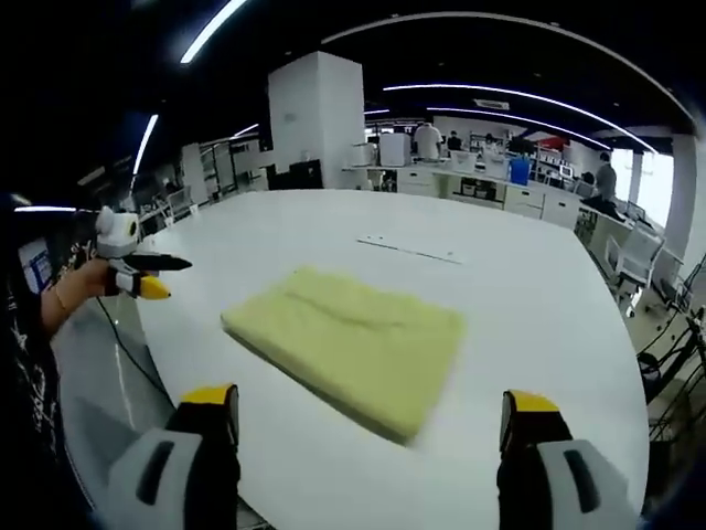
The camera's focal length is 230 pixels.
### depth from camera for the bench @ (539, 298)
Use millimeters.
376mm

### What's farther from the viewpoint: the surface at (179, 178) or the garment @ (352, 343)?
the surface at (179, 178)

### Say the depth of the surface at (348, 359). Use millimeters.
300mm

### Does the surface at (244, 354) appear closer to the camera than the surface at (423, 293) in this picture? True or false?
true

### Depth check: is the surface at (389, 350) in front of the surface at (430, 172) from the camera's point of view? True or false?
true

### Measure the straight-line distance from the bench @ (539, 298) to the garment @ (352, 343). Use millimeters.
381mm

